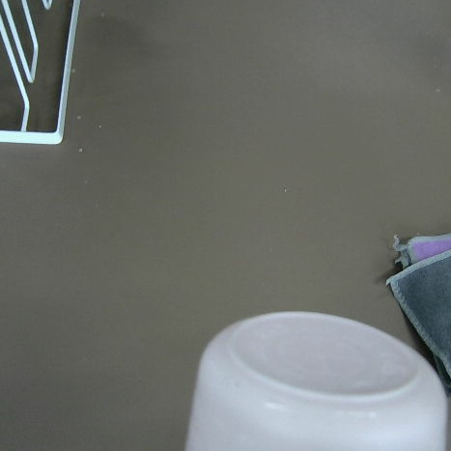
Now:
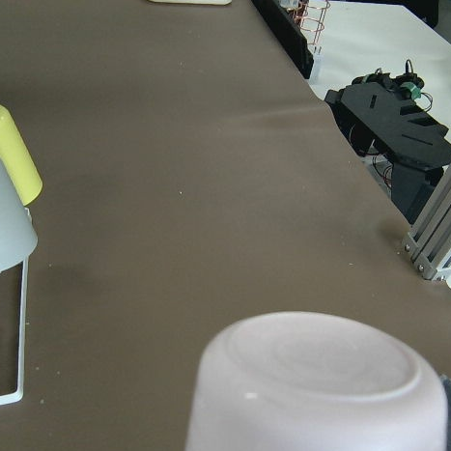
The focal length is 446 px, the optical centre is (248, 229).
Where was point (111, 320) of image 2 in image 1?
[161, 87]
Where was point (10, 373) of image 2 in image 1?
[50, 113]
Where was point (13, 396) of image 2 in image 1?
[51, 136]
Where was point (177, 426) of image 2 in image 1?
[213, 205]
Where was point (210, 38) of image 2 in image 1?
out of view
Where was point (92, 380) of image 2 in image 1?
[133, 141]
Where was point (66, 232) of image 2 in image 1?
out of view
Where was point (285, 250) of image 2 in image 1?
[366, 58]
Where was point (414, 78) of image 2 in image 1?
out of view
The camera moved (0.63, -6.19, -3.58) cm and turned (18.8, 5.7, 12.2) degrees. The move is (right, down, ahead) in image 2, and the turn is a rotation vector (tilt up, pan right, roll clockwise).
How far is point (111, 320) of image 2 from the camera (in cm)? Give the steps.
Same point in image 1: (161, 87)
Lens distortion: small
Without the rotation = (161, 87) rotated by (-18.8, -5.7, -12.2) degrees = (106, 261)
Disparity in y = 261 - 320 = -59 px
Pixels from centre = 261 - 229 = 32 px
Depth = (focal length · move down - pixels from centre · move ahead) / disparity = (446 · (-6.19) - 32 · (-3.58)) / (-59) = (-2760.74 - (-114.56)) / (-59) = -2646.18 / (-59) = 44.9 cm
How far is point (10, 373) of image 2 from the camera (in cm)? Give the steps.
Same point in image 1: (50, 113)
Lens distortion: small
Without the rotation = (50, 113) rotated by (-18.8, -5.7, -12.2) degrees = (-7, 310)
Disparity in y = 310 - 373 = -63 px
Pixels from centre = 310 - 229 = 81 px
Depth = (focal length · move down - pixels from centre · move ahead) / disparity = (446 · (-6.19) - 81 · (-3.58)) / (-63) = (-2760.74 - (-289.98)) / (-63) = -2470.76 / (-63) = 39.2 cm
